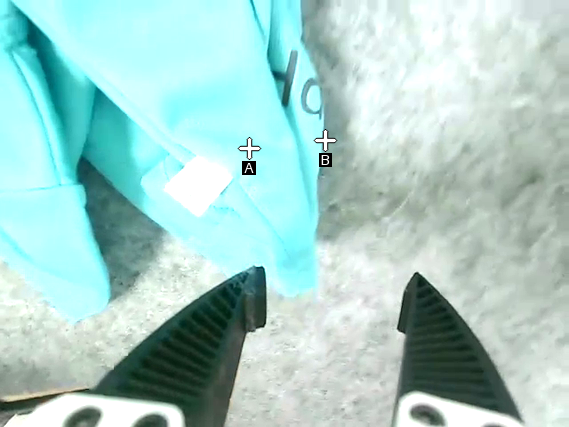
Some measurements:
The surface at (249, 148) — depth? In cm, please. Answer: It's roughly 14.0 cm from the lens.
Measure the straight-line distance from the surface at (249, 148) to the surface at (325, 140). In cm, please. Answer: About 4.3 cm, straight-line.
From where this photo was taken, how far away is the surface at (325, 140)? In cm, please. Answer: Its depth is about 17.0 cm.
